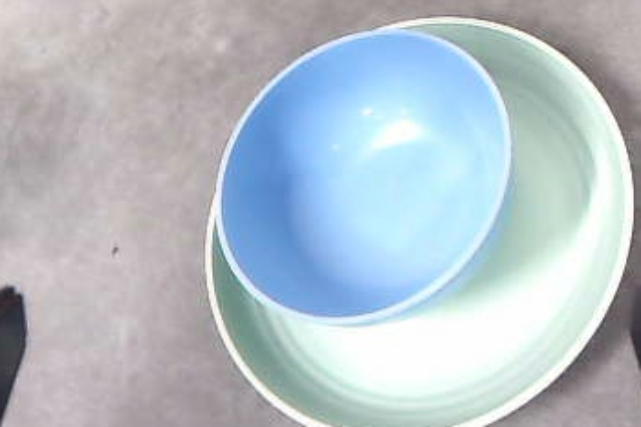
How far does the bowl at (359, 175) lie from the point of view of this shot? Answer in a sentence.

The range from the camera to the bowl at (359, 175) is 41.0 cm.

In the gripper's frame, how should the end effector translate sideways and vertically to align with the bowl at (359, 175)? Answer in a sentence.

The alignment correction needed for the bowl at (359, 175) in the gripper frame is 1.6 cm right and 10.5 cm down.

